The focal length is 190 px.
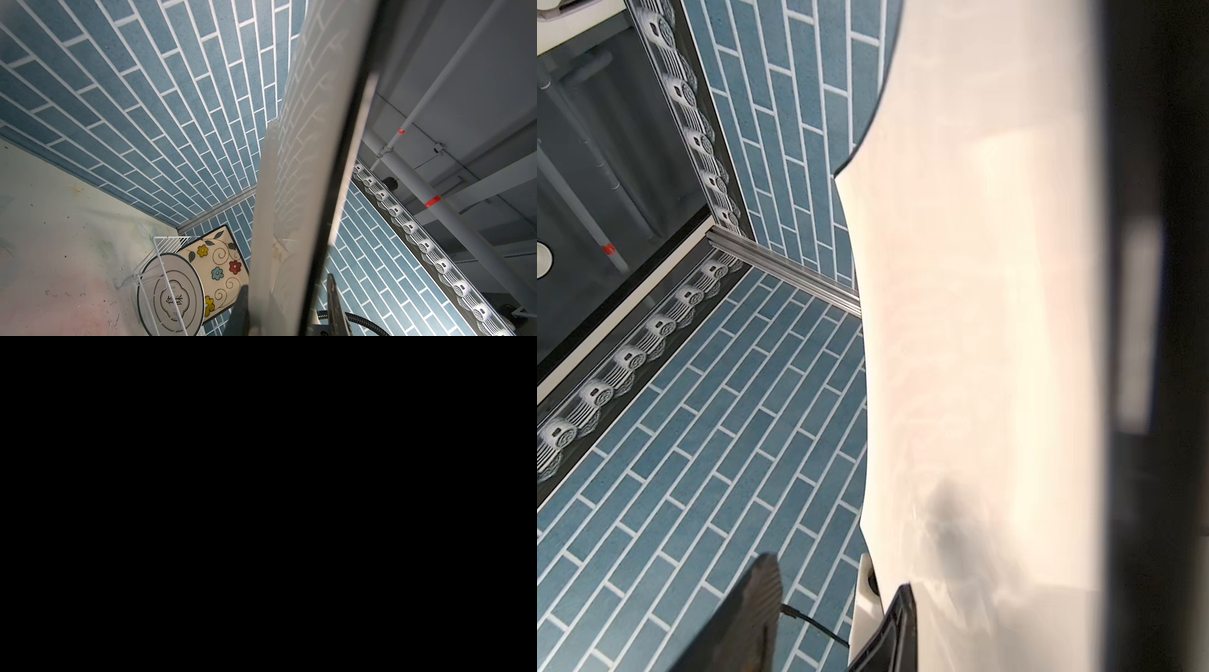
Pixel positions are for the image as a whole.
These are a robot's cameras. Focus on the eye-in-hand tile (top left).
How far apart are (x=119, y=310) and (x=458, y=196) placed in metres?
3.005

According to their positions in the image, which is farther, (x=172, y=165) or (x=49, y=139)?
(x=172, y=165)

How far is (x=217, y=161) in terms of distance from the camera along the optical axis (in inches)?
26.38

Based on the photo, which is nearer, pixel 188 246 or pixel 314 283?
pixel 314 283

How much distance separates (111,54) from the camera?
0.325 m

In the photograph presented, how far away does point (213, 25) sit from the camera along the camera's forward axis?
0.361 m

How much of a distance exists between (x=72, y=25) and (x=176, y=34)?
144 millimetres

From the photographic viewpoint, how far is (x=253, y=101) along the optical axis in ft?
1.786

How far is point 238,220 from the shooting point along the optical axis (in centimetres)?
89.1

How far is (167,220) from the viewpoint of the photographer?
31.72 inches

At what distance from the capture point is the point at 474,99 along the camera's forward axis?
1.929 meters

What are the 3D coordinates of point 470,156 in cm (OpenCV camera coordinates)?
(235.2, -28.6, 211.5)

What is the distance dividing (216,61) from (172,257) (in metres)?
0.408

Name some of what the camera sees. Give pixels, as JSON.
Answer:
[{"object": "round plate", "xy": [166, 297]}]

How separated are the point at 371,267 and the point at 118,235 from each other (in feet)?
2.843

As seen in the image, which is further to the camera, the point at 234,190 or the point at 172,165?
the point at 234,190

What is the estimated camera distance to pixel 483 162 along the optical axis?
6.662 feet

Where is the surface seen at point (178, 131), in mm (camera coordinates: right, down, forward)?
(-222, -129, 500)
